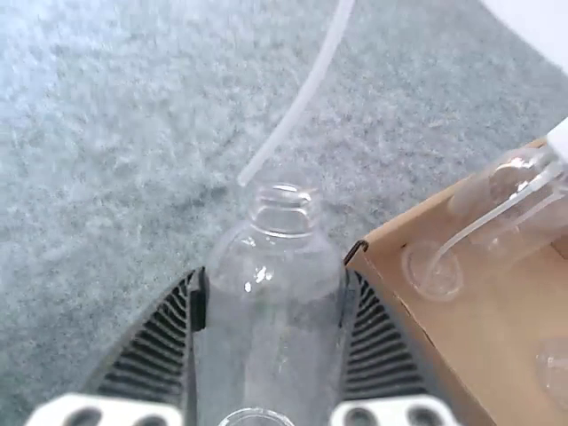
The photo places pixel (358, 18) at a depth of 17 inches.
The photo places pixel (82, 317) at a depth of 9 inches.
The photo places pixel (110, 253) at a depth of 9 inches.
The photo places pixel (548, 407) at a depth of 10 inches.
